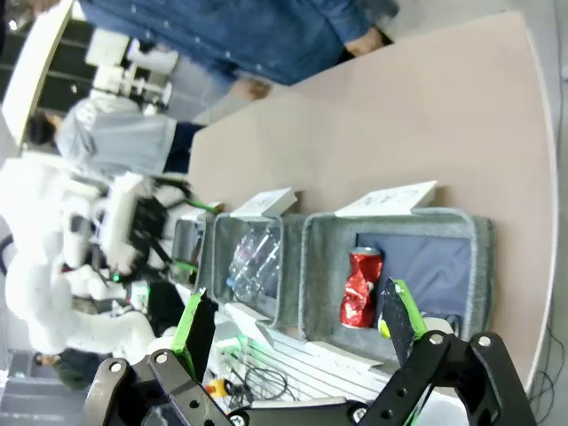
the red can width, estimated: 51 millimetres
